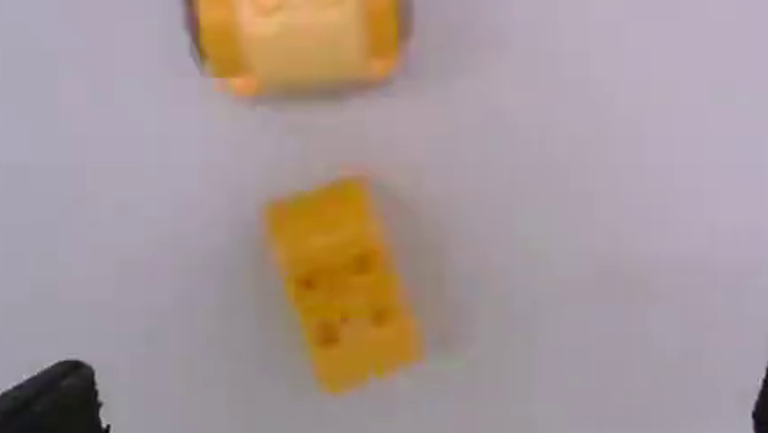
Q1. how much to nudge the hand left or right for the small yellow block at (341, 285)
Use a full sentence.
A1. Lining my fingers up with the small yellow block at (341, 285) takes a sideways move of 2.6cm to the left.

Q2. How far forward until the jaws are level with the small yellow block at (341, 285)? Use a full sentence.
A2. The forward distance from the fingertips along the approach axis to the small yellow block at (341, 285) is 9.3cm.

